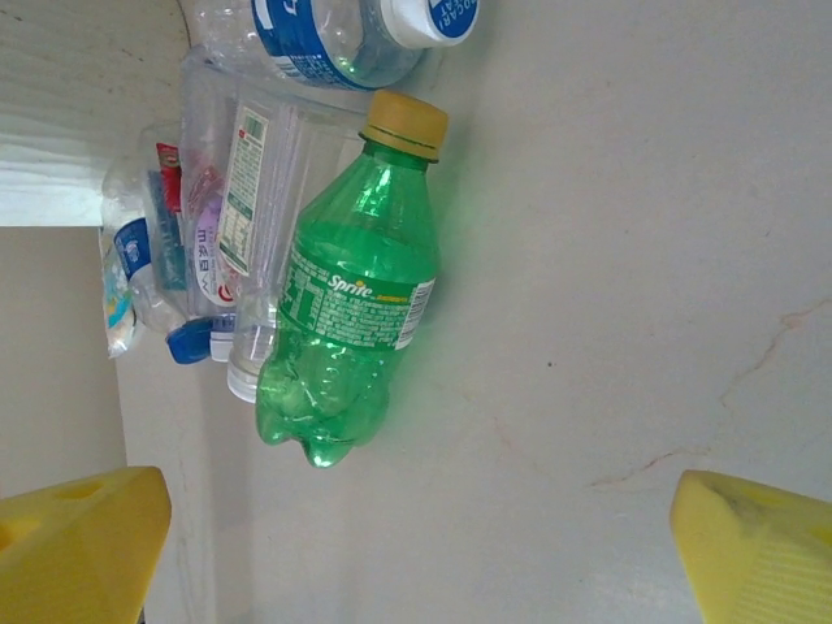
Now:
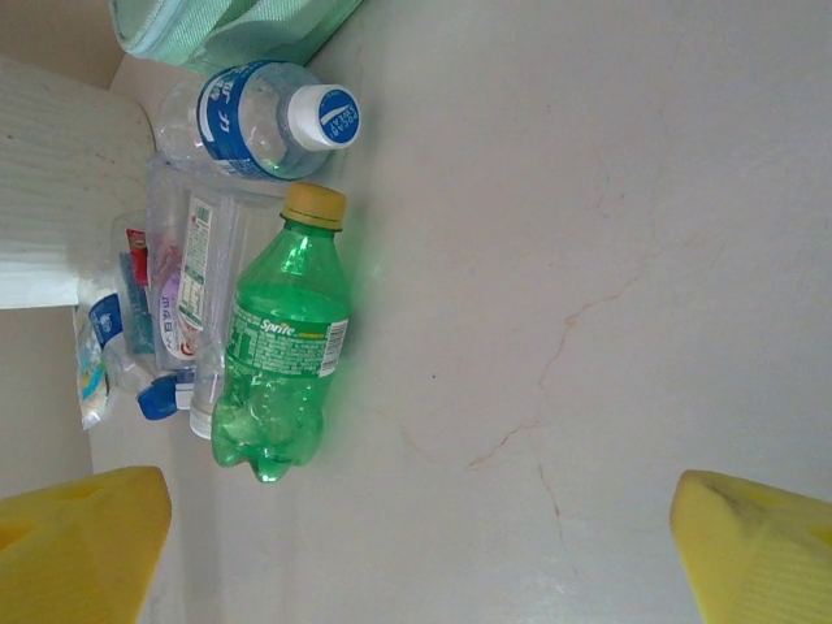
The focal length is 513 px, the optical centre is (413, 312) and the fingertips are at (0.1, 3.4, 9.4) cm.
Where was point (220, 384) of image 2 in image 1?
[265, 340]
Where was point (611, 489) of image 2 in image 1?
out of view
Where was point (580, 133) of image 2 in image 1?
out of view
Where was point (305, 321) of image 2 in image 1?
[384, 280]
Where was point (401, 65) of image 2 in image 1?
out of view
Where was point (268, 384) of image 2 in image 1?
[332, 355]
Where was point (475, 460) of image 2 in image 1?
[600, 480]
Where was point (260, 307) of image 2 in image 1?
[326, 256]
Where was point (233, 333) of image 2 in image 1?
[290, 287]
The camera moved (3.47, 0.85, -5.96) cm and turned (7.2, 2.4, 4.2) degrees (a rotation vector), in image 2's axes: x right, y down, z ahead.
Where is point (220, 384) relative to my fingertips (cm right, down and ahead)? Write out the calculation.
Same point in image 1: (265, 340)
Lens distortion: small
Corrected for the turn = (265, 340) rotated by (-7.2, -2.4, -4.2) degrees = (244, 418)
Disparity in y = 418 - 384 = 34 px
Pixels from centre = 418 - 312 = 106 px
Depth = (focal length * move down - pixels from centre * move ahead) / disparity = (513 * 0.85 - 106 * (-5.96)) / 34 = (436.05 - (-631.76)) / 34 = 1067.81 / 34 = 31.4 cm
Right of the camera = (x - centre x) * depth / focal length = (220 - 413) * 31.4 / 513 = -11.8 cm
Down from the camera = (y - centre y) * depth / focal length = (384 - 312) * 31.4 / 513 = 4.4 cm
From the fingertips = (right, down, depth) - fingertips = (-11.8, 4.4, 31.4) - (0.1, 3.4, 9.4) = (-11.9, 1.0, 22.0) cm
Between the fingers? no
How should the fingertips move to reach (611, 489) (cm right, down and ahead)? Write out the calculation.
Same point in image 1: out of view, so can't triangulate
Depth: about 18.7 cm
Right of the camera = (x - centre x) * depth / focal length = (611 - 413) * 18.7 / 513 = 7.2 cm
Down from the camera = (y - centre y) * depth / focal length = (489 - 312) * 18.7 / 513 = 6.5 cm
From the fingertips = (right, down, depth) - fingertips = (7.2, 6.5, 18.7) - (0.1, 3.4, 9.4) = (7.1, 3.1, 9.3) cm
Between the fingers? no
